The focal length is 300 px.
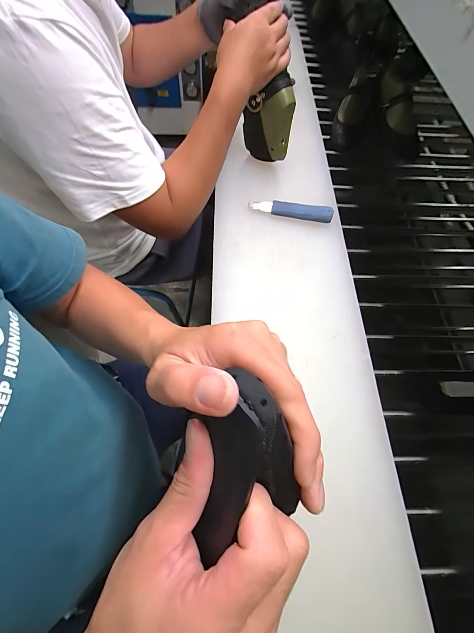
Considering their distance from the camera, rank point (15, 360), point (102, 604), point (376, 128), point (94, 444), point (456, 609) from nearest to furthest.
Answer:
1. point (102, 604)
2. point (15, 360)
3. point (94, 444)
4. point (456, 609)
5. point (376, 128)

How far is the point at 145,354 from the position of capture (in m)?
0.27

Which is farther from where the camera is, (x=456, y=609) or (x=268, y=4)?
(x=456, y=609)

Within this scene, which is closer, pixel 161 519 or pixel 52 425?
pixel 161 519

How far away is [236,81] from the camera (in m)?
0.42

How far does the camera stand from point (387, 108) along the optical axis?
724 mm

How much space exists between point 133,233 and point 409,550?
2.200 feet

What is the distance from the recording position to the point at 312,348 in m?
0.47

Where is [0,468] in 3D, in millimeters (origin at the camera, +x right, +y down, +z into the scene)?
(-159, 101, 204)

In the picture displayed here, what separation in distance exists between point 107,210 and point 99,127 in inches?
4.12

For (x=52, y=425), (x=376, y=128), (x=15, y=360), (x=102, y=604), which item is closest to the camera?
(x=102, y=604)

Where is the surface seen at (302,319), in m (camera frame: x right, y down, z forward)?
(0.110, 0.003, 0.486)

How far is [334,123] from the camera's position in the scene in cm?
73.9

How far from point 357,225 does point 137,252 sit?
489 millimetres

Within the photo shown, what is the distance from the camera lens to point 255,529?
13.9 centimetres

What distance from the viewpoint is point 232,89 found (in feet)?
1.37

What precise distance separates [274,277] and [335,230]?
0.15 metres

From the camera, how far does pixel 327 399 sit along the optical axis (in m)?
0.45

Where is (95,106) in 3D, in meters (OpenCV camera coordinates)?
(-0.158, -0.236, 0.328)

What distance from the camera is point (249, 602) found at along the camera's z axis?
0.13 meters

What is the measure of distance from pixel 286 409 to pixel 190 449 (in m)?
0.06

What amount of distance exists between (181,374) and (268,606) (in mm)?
115

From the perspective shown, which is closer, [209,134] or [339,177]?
[209,134]
